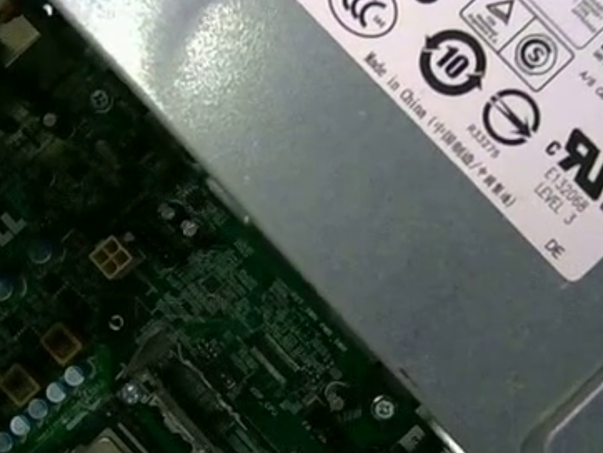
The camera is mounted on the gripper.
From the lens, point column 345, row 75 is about 7 centimetres away.
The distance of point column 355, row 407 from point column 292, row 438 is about 2 centimetres.
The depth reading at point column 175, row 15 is 7 centimetres.
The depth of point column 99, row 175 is 21 centimetres.
